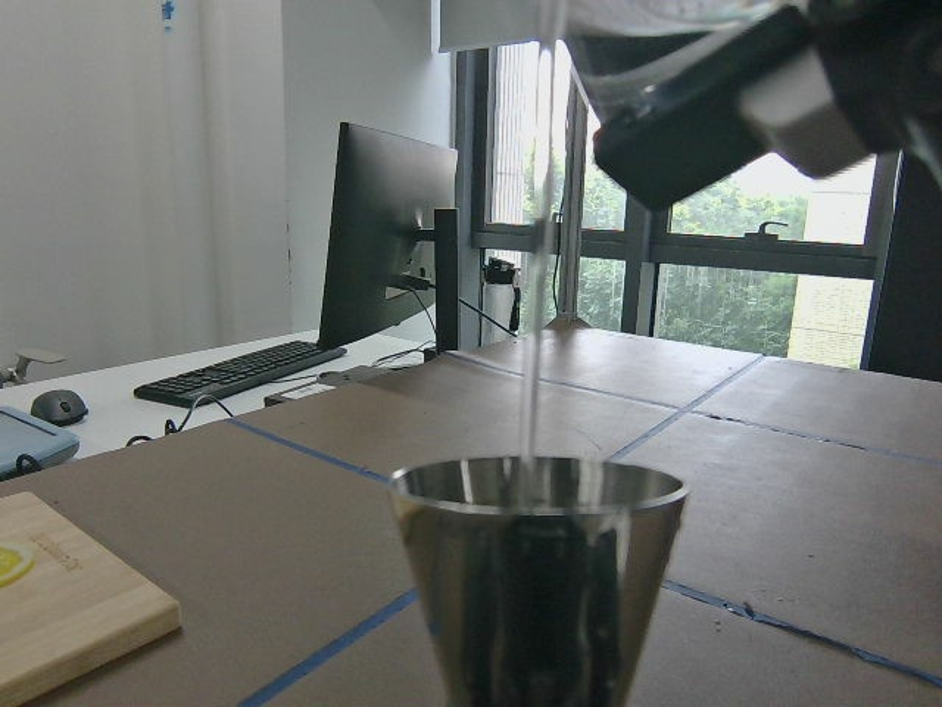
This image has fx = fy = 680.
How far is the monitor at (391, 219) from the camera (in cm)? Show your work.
Real span ≈ 31.3 cm
Opposite edges: (380, 330), (400, 135)
Span in the image = √((400 - 380)² + (330 - 135)²) = 196 px
Distance from the camera = focal length · real span / span in the image = 680 · 31.3 / 196 = 108.6 cm
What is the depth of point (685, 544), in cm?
54.3
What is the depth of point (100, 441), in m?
0.987
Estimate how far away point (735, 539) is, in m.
0.551
